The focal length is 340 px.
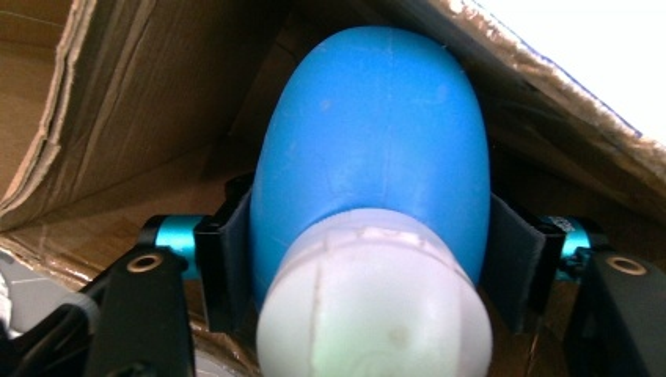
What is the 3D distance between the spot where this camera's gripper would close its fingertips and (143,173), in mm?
87

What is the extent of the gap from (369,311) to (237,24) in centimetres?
13.7

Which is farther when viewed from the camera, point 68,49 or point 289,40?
point 289,40

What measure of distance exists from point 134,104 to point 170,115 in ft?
0.100

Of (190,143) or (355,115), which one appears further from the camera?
(190,143)

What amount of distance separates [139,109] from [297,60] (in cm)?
13.7

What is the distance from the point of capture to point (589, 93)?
0.061m

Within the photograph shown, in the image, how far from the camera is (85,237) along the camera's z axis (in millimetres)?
92

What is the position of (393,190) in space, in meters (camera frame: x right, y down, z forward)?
(0.013, 0.000, 0.073)

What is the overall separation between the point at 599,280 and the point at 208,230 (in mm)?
78

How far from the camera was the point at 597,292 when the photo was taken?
63mm

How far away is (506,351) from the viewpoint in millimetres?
123

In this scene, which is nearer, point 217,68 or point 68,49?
point 68,49

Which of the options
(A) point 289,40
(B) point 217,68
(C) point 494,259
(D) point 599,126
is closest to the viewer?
(D) point 599,126

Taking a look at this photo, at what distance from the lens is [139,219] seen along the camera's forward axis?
0.110 metres

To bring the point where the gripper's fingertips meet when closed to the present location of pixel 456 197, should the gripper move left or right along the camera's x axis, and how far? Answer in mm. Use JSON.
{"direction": "right", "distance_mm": 19}

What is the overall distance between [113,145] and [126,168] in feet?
0.060

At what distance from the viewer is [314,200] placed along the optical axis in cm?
7.5

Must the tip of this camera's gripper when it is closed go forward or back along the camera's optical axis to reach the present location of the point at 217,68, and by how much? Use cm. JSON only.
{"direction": "forward", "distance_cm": 3.6}

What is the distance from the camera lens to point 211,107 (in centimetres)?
17.0

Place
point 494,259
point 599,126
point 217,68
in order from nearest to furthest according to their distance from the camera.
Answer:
point 599,126, point 494,259, point 217,68

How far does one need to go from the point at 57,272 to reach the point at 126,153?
4.4 centimetres

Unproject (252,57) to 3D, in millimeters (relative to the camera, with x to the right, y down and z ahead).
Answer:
(-46, -74, 191)

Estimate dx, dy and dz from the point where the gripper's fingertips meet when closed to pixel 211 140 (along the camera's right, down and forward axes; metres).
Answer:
(-0.081, -0.036, 0.087)

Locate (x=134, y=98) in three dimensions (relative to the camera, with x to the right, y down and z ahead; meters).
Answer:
(-0.057, -0.026, 0.097)

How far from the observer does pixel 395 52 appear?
83 millimetres

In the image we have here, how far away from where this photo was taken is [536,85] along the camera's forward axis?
0.064m
